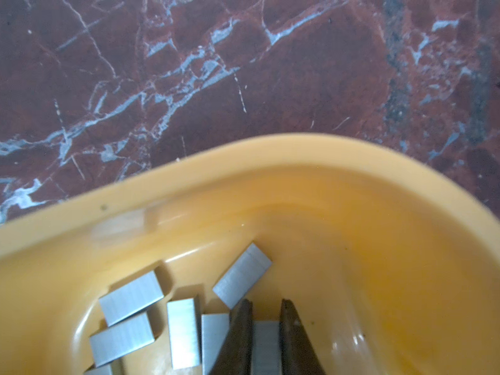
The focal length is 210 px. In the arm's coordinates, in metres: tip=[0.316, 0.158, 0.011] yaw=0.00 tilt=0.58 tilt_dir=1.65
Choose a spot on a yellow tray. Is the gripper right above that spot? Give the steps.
Yellow tray: pixel (372, 300)
Going straight down, the gripper lands at: (261, 309)
Gap right in the image ≈ 0.049 m
Gap up in the image ≈ 0.005 m
Image right, in the arm's axes = (cos(yaw), sin(yaw)) = (cos(0.00), sin(0.00)) = (1.000, 0.000)
Image up, in the arm's axes = (-sin(yaw), cos(yaw)) = (0.000, 1.000)
Move = gap right × image right + gap up × image up = 0.049 × (1.000, 0.000) + 0.005 × (0.000, 1.000) = (0.049, 0.005) m
Target = tip + move = (0.316, 0.158) + (0.049, 0.005) = (0.365, 0.163) m
Distance to move = √(0.049² + 0.005²) = 0.049 m
Lined up (within 0.02 m)? 0.049 ≥ 0.02, so no
